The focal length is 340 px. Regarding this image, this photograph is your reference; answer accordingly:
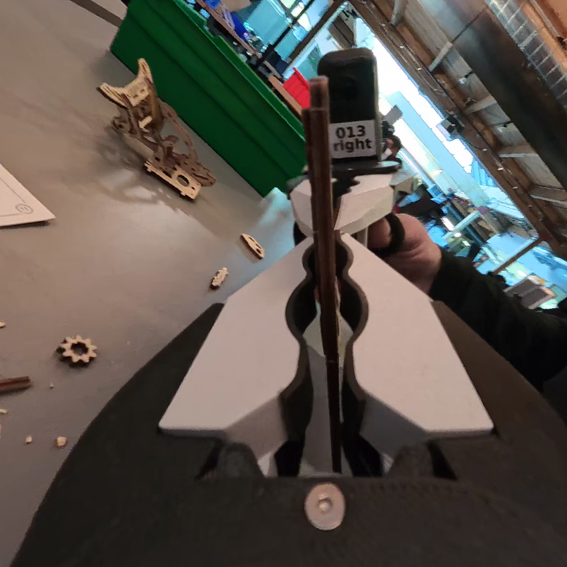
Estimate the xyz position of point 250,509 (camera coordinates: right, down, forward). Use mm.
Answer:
(-4, 32, 51)

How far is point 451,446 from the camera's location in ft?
0.191

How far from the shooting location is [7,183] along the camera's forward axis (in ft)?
0.644

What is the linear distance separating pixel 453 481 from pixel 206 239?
28.1 centimetres

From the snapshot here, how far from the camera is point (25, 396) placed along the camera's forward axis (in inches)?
5.46

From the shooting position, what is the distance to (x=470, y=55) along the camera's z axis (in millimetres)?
3430

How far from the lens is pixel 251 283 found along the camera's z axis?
104 millimetres

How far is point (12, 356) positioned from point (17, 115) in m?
0.182

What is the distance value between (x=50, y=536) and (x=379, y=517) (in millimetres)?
48

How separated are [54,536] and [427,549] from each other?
0.053 metres

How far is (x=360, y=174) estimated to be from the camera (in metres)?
0.241

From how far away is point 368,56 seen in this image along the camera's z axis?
0.229 metres

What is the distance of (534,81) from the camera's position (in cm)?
324.2

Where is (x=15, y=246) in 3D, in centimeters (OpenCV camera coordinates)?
(-12.2, -1.9, 17.7)

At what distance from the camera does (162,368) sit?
80 mm

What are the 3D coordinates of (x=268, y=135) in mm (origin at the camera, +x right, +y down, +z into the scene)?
(-15, -204, 460)
